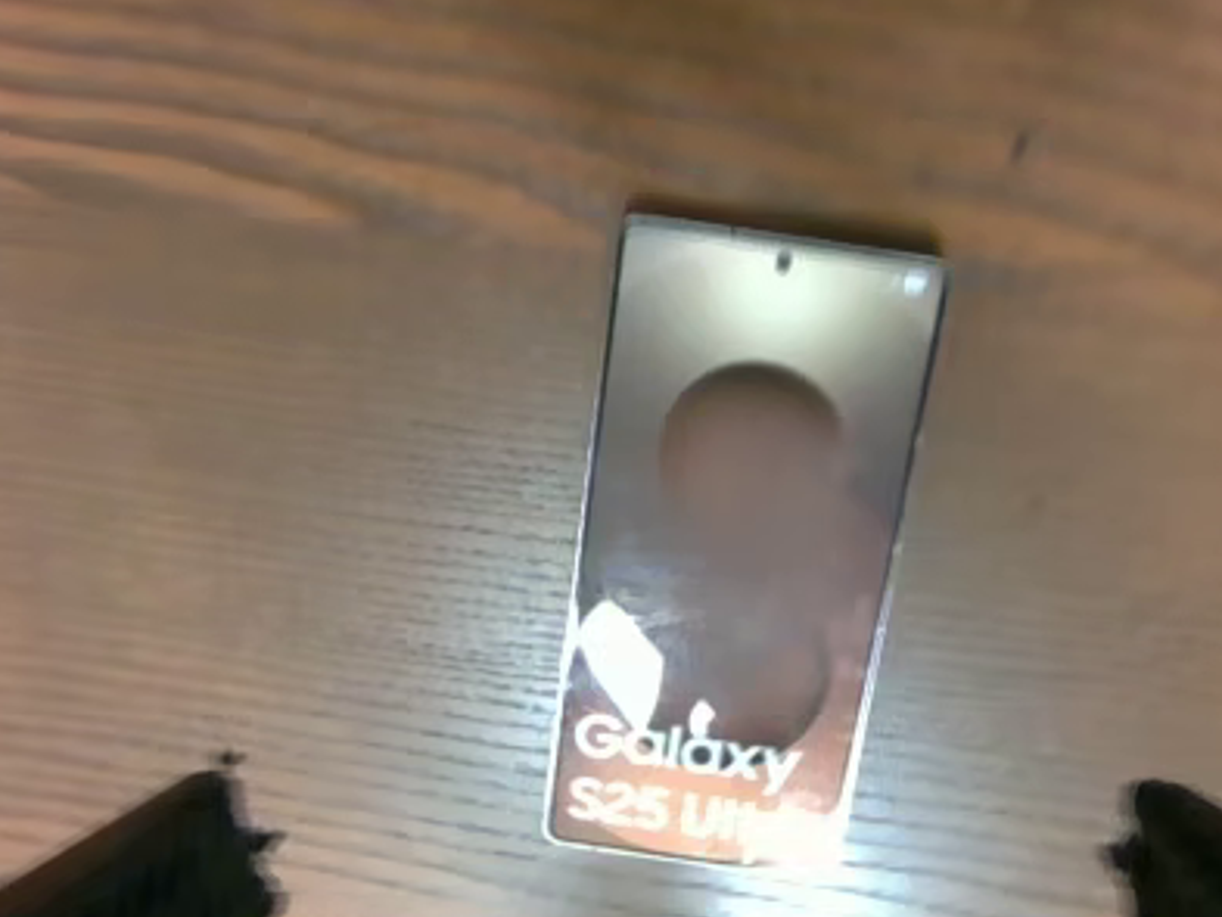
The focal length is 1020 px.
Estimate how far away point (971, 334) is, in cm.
24.3
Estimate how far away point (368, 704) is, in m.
0.265
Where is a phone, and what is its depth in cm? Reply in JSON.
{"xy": [772, 324], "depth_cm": 23.3}
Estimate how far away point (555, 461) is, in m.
0.250
